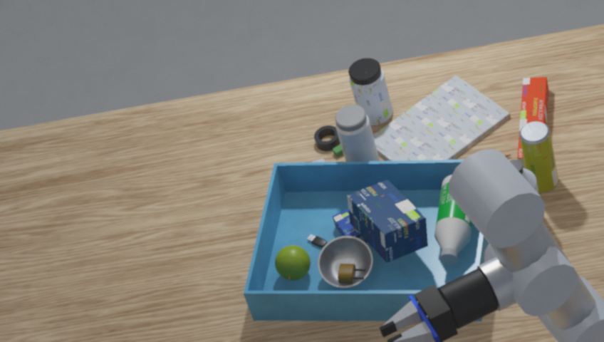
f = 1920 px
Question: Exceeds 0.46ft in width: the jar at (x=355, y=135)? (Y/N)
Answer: N

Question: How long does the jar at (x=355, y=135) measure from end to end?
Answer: 0.3ft

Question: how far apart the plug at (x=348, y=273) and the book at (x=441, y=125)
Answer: 1.3ft

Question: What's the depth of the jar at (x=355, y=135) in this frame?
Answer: 11.1ft

